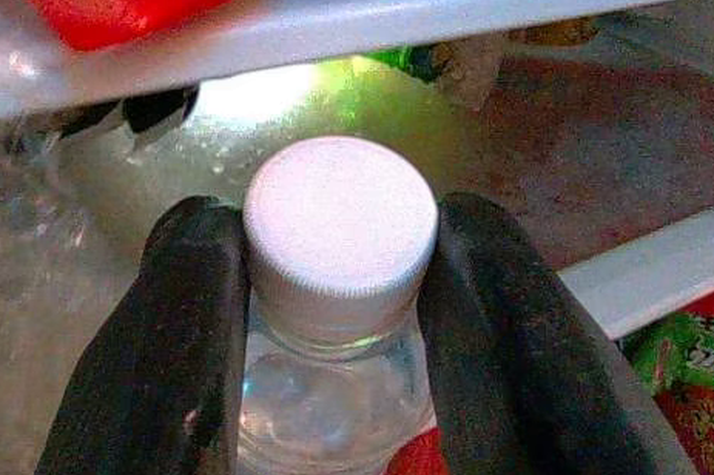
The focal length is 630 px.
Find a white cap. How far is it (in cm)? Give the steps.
Location: (340, 215)
Edges: (340, 138), (340, 344)
Size in the image = 344 - 138 = 206 px
Physical size ≈ 3.1 cm
Distance from the camera = focal length × physical size / size in the image = 630 × 3.1 / 206 = 9.5 cm
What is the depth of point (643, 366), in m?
0.370
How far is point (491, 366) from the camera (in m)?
0.065
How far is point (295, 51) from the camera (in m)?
0.089
